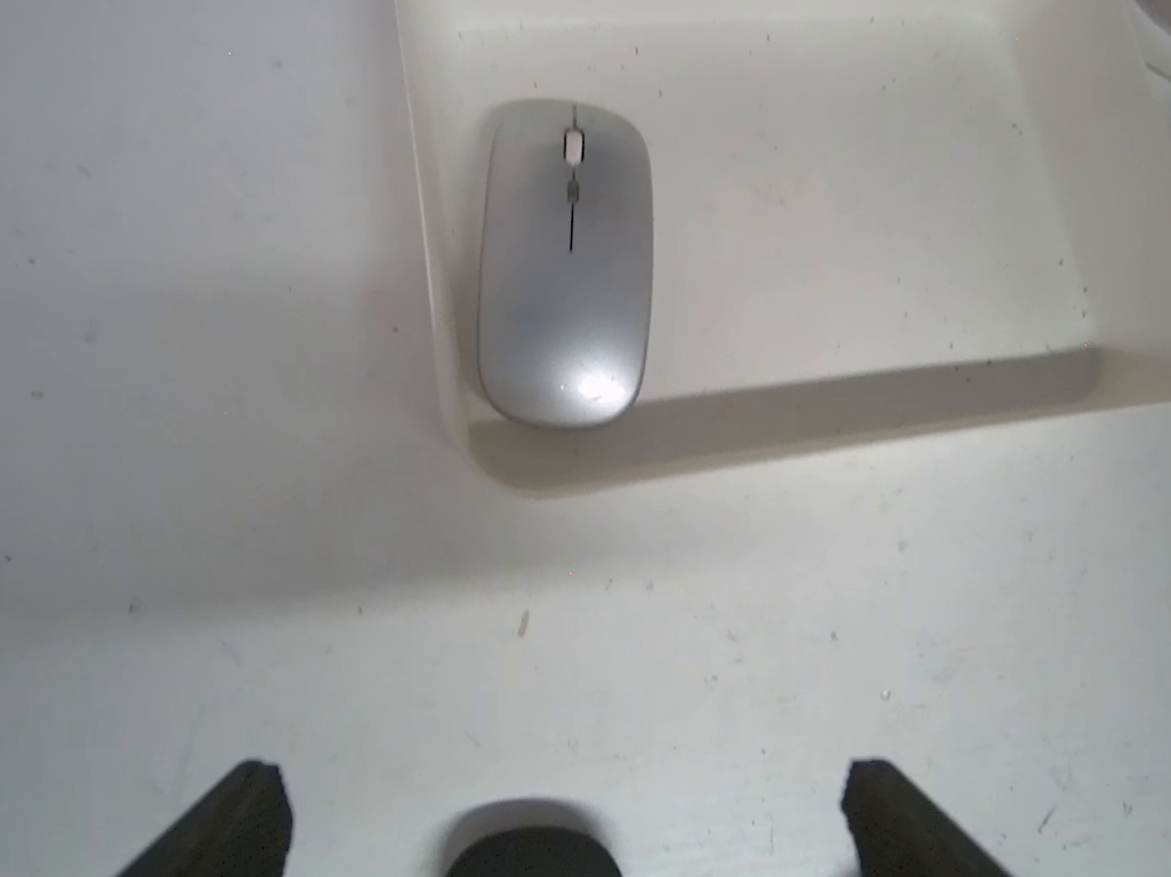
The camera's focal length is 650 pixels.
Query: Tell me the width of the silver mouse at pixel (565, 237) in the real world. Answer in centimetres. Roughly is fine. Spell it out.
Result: six centimetres
